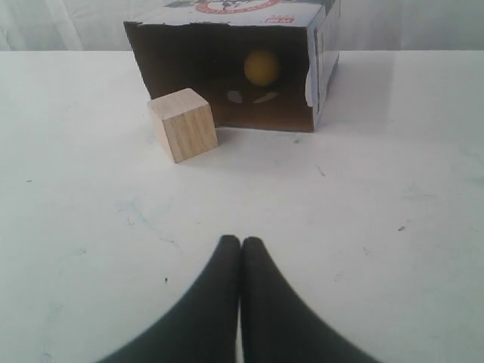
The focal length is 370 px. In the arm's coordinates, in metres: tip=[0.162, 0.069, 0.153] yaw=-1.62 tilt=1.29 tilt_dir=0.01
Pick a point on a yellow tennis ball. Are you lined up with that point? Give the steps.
Yellow tennis ball: pixel (261, 66)
Where the gripper would land if lowered straight down: below the image
Gap right in the image ≈ 0.012 m
Gap up in the image ≈ 0.342 m
Image right, in the arm's axes = (cos(yaw), sin(yaw)) = (cos(-1.62), sin(-1.62)) = (-0.049, -0.999)
Image up, in the arm's axes = (-sin(yaw), cos(yaw)) = (0.999, -0.049)
Move = gap right · image right + gap up · image up = 0.012 · (-0.049, -0.999) + 0.342 · (0.999, -0.049) = (0.341, -0.029) m
New position = tip + move = (0.162, 0.069) + (0.341, -0.029) = (0.503, 0.040) m
Length of the move = √(0.341² + (-0.029)²) = 0.342 m
Lined up (within 0.02 m)? 0.342 ≥ 0.02, so no
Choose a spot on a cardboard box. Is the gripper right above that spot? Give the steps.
Cardboard box: pixel (190, 44)
Where the gripper would land if lowered straight down: below the image
Gap right in the image ≈ -0.070 m
Gap up in the image ≈ 0.376 m
Image right, in the arm's axes = (cos(yaw), sin(yaw)) = (cos(-1.62), sin(-1.62)) = (-0.049, -0.999)
Image up, in the arm's axes = (-sin(yaw), cos(yaw)) = (0.999, -0.049)
Move = gap right · image right + gap up · image up = -0.070 · (-0.049, -0.999) + 0.376 · (0.999, -0.049) = (0.379, 0.052) m
New position = tip + move = (0.162, 0.069) + (0.379, 0.052) = (0.541, 0.121) m
Length of the move = √(0.379² + 0.052²) = 0.383 m
Lined up (within 0.02 m)? 0.383 ≥ 0.02, so no
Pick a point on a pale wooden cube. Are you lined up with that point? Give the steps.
Pale wooden cube: pixel (182, 117)
Where the gripper would land if lowered straight down: below the image
Gap right in the image ≈ -0.085 m
Gap up in the image ≈ 0.298 m
Image right, in the arm's axes = (cos(yaw), sin(yaw)) = (cos(-1.62), sin(-1.62)) = (-0.049, -0.999)
Image up, in the arm's axes = (-sin(yaw), cos(yaw)) = (0.999, -0.049)
Move = gap right · image right + gap up · image up = -0.085 · (-0.049, -0.999) + 0.298 · (0.999, -0.049) = (0.302, 0.070) m
New position = tip + move = (0.162, 0.069) + (0.302, 0.070) = (0.464, 0.139) m
Length of the move = √(0.302² + 0.070²) = 0.310 m
Lined up (within 0.02 m)? 0.310 ≥ 0.02, so no
